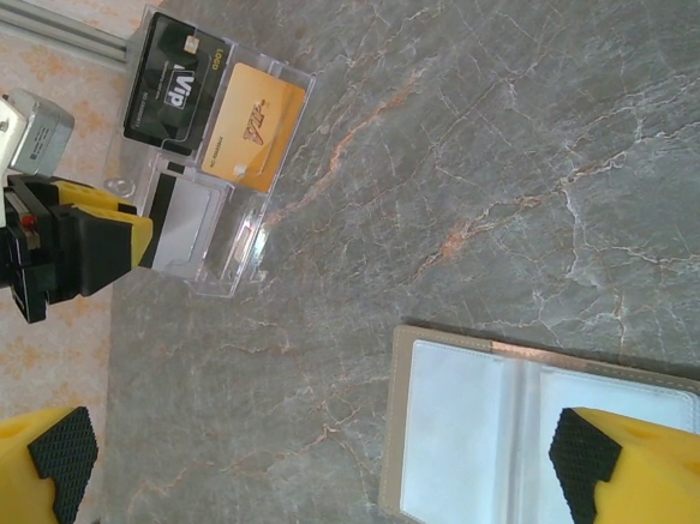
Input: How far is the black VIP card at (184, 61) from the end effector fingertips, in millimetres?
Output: roughly 326 millimetres
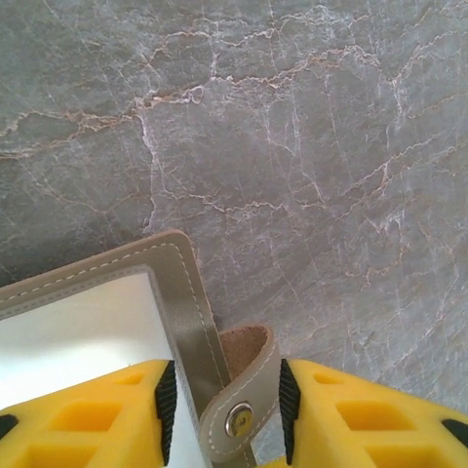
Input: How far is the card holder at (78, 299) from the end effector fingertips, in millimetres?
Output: roughly 57 millimetres
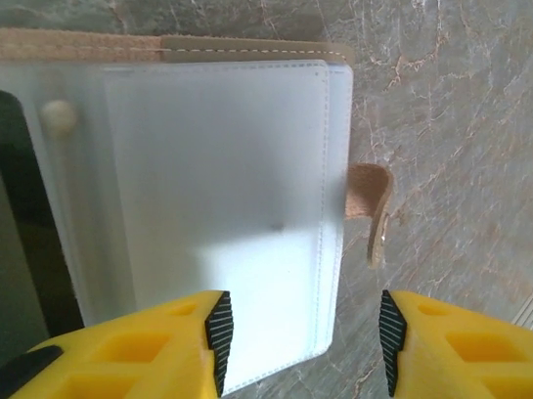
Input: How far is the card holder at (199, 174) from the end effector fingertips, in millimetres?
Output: roughly 41 millimetres
